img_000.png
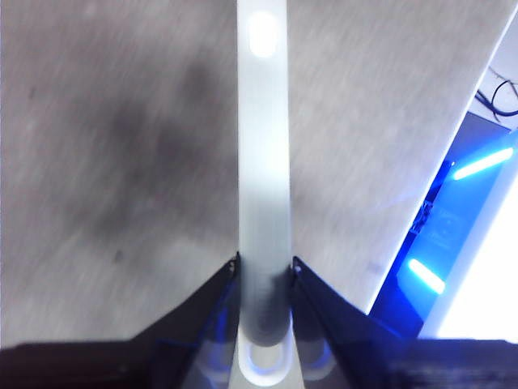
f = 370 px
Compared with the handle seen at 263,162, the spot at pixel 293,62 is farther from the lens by 0.107 m.
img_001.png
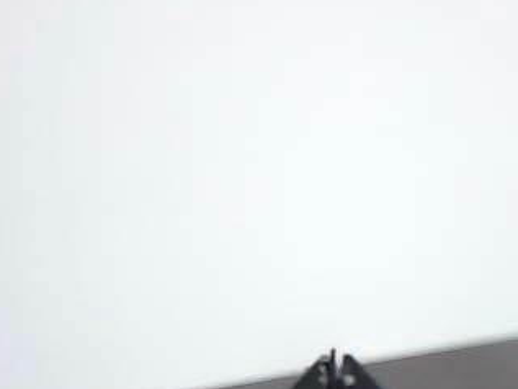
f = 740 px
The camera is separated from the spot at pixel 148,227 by 0.755 m.
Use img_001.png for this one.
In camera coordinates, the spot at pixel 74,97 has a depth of 0.721 m.
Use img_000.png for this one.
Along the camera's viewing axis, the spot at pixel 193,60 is 0.231 m out.
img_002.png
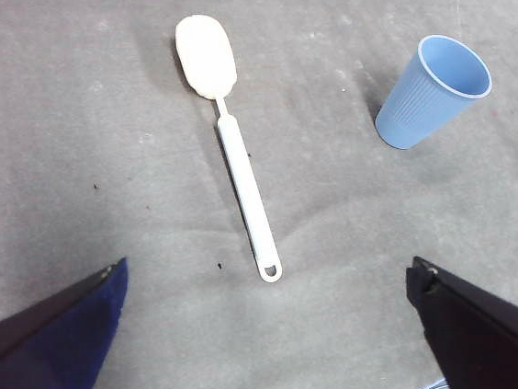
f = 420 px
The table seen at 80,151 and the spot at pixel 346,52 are 0.352 m apart.
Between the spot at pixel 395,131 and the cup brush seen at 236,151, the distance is 0.188 m.
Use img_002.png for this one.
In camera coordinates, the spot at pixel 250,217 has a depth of 0.366 m.
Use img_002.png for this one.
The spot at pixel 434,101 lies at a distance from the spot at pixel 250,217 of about 0.210 m.
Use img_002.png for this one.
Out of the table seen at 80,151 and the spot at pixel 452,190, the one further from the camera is the spot at pixel 452,190.
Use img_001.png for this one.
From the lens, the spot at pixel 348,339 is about 0.796 m away.
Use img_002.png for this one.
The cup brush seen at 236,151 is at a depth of 0.389 m.
